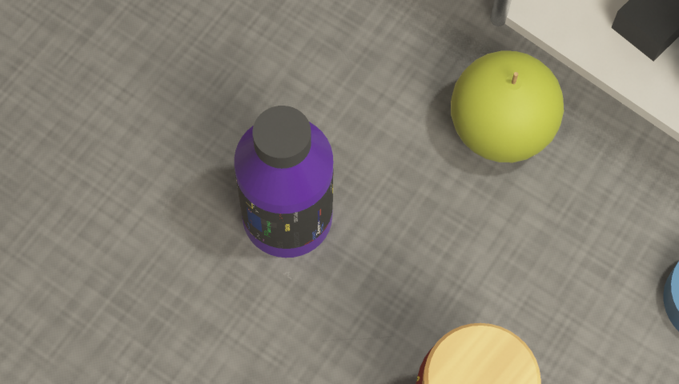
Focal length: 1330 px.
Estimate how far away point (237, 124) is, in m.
0.811
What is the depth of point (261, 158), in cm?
68.7
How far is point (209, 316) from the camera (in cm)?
76.2
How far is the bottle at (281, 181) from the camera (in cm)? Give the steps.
True size ≈ 5.1 cm
Edges: (236, 181), (332, 181)
Size in the image = 332 - 236 = 96 px
Distance = focal length * true size / size in the image = 1330 * 5.1 / 96 = 70.7 cm
